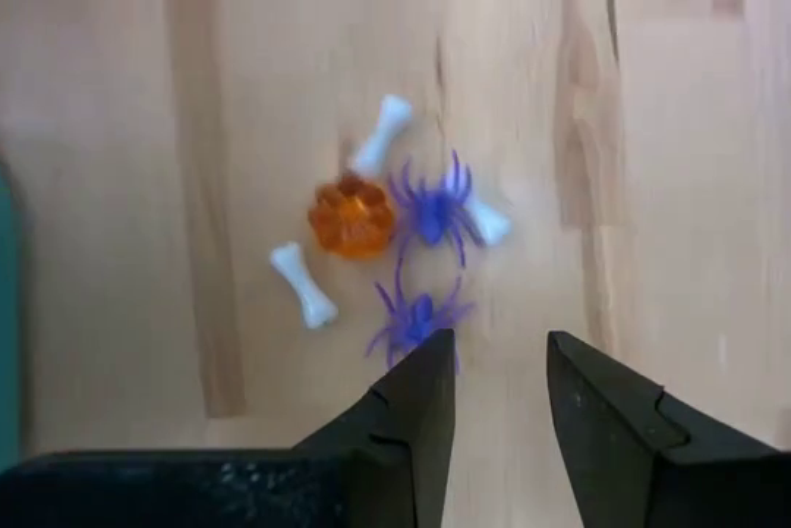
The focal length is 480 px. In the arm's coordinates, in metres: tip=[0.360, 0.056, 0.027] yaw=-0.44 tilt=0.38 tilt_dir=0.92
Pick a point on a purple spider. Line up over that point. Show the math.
Purple spider: pixel (415, 319)
Going straight down, the gripper lands at: (484, 334)
Offset right in the picture ≈ -0.021 m
Offset up in the picture ≈ 0.005 m
Picture right, in the arm's axes = (cos(yaw), sin(yaw)) = (cos(-0.44), sin(-0.44)) = (0.905, -0.426)
Picture up, in the arm's axes = (-sin(yaw), cos(yaw)) = (0.426, 0.905)
Move = offset right * picture right + offset up * picture up = -0.021 * (0.905, -0.426) + 0.005 * (0.426, 0.905) = (-0.017, 0.013) m
Goal = tip + move = (0.360, 0.056) + (-0.017, 0.013) = (0.343, 0.069) m
Distance to move = sqrt((-0.017)^2 + 0.013^2) = 0.021 m
Lined up already (within 0.02 m)? 0.021 >= 0.02, so no
